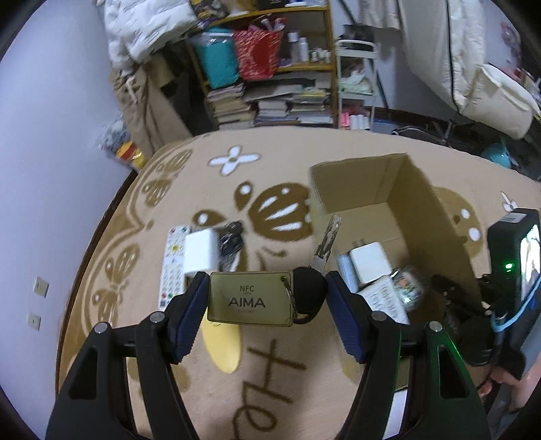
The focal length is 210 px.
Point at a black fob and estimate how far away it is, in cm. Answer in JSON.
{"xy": [309, 294], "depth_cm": 10.2}
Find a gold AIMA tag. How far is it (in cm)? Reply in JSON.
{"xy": [250, 303], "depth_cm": 10.4}
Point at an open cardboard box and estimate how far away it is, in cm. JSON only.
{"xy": [419, 196], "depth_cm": 21.8}
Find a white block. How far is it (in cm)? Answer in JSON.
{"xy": [201, 252], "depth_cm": 29.0}
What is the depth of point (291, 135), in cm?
46.2
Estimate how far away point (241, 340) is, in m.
0.243
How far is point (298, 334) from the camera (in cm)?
23.7
